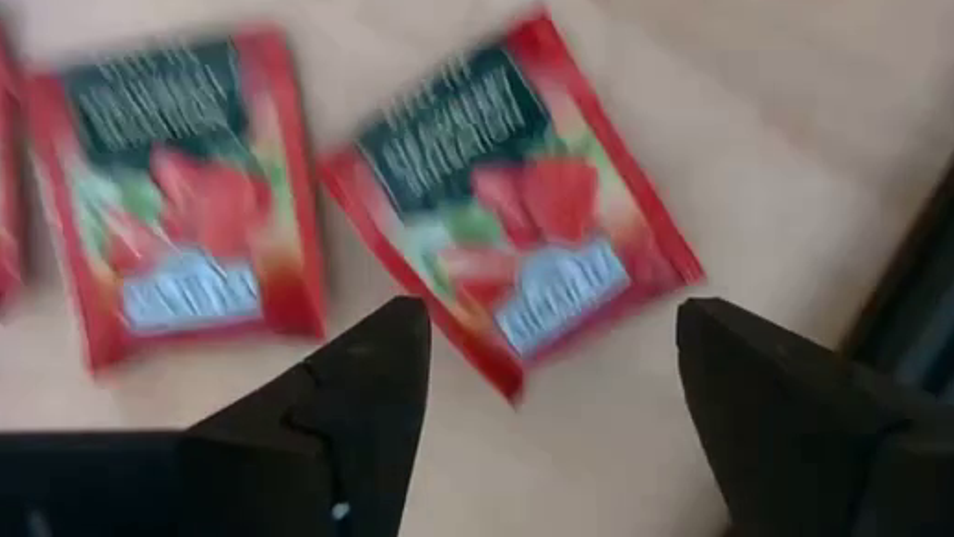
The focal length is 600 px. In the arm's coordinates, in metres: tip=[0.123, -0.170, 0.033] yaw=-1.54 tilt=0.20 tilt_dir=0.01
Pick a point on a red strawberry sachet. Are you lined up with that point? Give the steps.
Red strawberry sachet: pixel (489, 187)
Spot straight below the gripper: (538, 261)
Error right in the image ≈ -0.012 m
Error up in the image ≈ 0.018 m
Image right, in the arm's axes = (cos(yaw), sin(yaw)) = (cos(-1.54), sin(-1.54)) = (0.031, -1.000)
Image up, in the arm's axes = (-sin(yaw), cos(yaw)) = (1.000, 0.031)
Move = error right × image right + error up × image up = -0.012 × (0.031, -1.000) + 0.018 × (1.000, 0.031) = (0.018, 0.013) m
Target = tip + move = (0.123, -0.170) + (0.018, 0.013) = (0.141, -0.157) m
Length of the move = √(0.018² + 0.013²) = 0.022 m
Lined up (within 0.02 m)? 0.022 ≥ 0.02, so no
